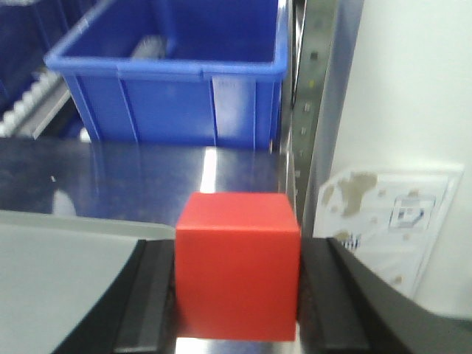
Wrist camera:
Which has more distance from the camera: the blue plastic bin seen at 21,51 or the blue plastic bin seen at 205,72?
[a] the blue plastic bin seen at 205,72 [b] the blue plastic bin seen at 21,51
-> b
